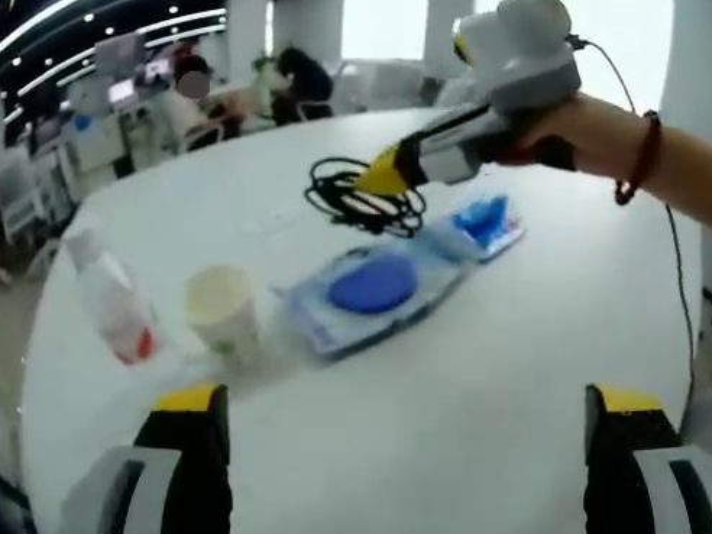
> Depth of the smaller blue packet seen at (486, 223) from the viewer?
A. 586 mm
B. 405 mm
B
> Let me know the depth of the white round table seen at (508, 397).
A. 227 mm
B. 47 mm
C. 103 mm
D. 496 mm
A
> Depth of the paper cup seen at (223, 307) from the viewer?
A. 105 mm
B. 49 mm
C. 225 mm
C
> dist the point at (197, 42) to the paper cup seen at (223, 307)?
A. 2964 mm
B. 4306 mm
C. 9090 mm
D. 6256 mm
D
> What is the depth value of the point at (628, 60)?
A. 279 mm
B. 434 mm
C. 676 mm
D. 1051 mm
D
> Let me know the depth of the point at (230, 392).
A. 391 mm
B. 246 mm
C. 622 mm
B
